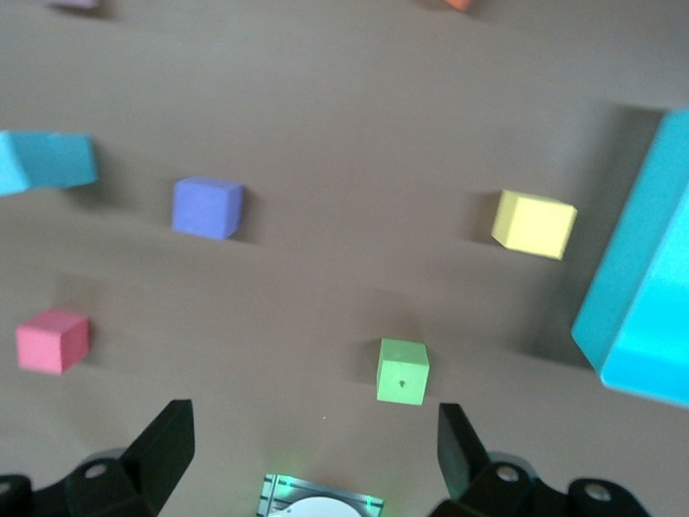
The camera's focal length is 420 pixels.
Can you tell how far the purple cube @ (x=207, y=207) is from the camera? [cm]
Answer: 48.0 cm.
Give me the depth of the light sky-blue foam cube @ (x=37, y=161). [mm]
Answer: 447 mm.
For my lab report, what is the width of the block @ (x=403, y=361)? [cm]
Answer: 6.4 cm.
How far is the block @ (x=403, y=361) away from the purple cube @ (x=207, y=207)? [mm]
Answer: 309 mm.
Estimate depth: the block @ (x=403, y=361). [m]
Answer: 0.541 m.
